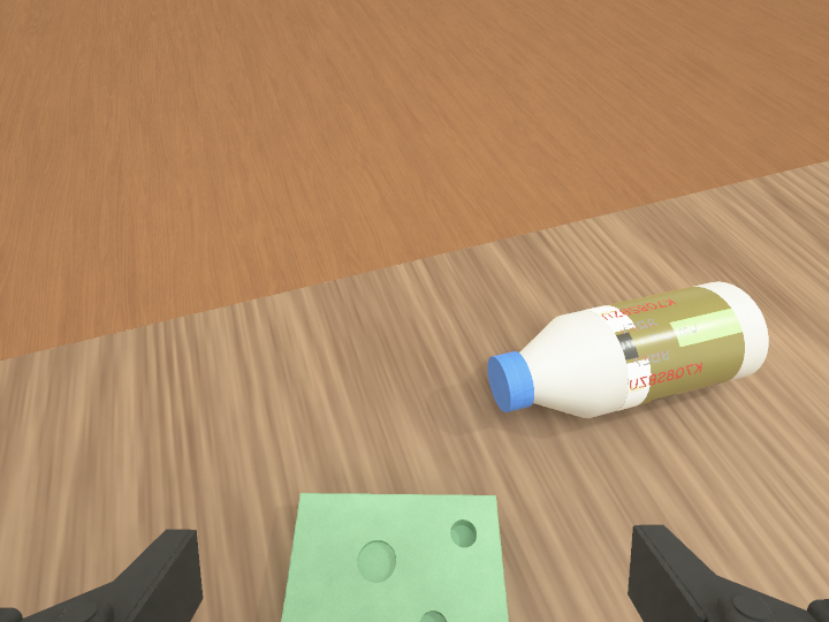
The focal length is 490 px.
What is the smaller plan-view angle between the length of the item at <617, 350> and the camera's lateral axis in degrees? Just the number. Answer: 16
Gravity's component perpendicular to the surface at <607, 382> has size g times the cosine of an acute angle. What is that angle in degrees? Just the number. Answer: 52
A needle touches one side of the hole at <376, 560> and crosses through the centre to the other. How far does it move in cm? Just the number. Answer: 1.7
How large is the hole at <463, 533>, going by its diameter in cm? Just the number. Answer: 1.2
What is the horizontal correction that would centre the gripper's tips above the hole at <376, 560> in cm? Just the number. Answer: 3.1
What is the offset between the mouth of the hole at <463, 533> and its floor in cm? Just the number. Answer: 0.9
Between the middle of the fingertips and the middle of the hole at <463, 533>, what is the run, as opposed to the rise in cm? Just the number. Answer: 4.7
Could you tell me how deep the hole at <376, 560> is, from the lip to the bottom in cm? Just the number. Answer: 0.3
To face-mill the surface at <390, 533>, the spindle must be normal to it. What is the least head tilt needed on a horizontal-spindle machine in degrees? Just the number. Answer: 90
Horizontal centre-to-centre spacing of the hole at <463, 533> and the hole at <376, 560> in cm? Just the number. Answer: 4.0
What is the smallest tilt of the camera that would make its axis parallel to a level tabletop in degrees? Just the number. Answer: 51
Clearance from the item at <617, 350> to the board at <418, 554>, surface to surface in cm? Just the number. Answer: 4.1
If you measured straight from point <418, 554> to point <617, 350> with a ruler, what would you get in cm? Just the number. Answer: 13.4
